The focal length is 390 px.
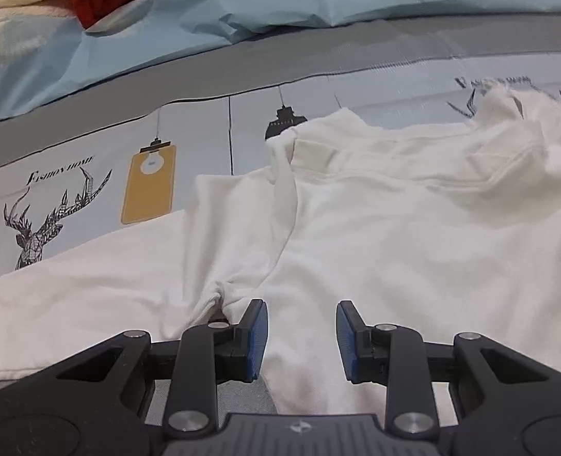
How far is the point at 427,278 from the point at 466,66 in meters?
0.359

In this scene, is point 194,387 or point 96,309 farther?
point 96,309

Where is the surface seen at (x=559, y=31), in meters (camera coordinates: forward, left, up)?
(0.517, -0.527, 0.375)

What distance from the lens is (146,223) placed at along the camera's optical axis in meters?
0.379

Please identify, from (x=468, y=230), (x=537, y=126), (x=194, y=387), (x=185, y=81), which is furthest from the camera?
(x=185, y=81)

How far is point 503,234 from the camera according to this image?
29.8 centimetres

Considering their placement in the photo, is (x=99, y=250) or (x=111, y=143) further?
(x=111, y=143)

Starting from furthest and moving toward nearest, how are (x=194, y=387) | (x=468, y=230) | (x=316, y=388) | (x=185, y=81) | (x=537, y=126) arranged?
(x=185, y=81)
(x=537, y=126)
(x=468, y=230)
(x=316, y=388)
(x=194, y=387)

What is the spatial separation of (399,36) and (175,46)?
378 millimetres

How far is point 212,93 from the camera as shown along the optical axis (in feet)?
1.676

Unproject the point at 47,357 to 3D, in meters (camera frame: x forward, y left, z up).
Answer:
(0.300, 0.221, -0.122)

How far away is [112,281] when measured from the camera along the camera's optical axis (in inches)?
13.49

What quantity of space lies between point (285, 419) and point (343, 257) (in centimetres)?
26.0

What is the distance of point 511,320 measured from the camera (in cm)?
24.6

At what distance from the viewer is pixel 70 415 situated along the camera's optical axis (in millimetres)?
58

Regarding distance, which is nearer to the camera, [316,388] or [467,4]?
[316,388]

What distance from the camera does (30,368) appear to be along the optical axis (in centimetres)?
29.5

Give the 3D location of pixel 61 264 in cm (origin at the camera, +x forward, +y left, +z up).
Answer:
(36.5, 23.6, -4.0)

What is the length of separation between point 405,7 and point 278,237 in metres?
0.490

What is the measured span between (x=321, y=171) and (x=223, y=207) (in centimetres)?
10.4

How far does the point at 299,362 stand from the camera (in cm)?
27.0

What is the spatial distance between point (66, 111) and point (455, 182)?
23.96 inches

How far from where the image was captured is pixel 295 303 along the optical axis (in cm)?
30.0
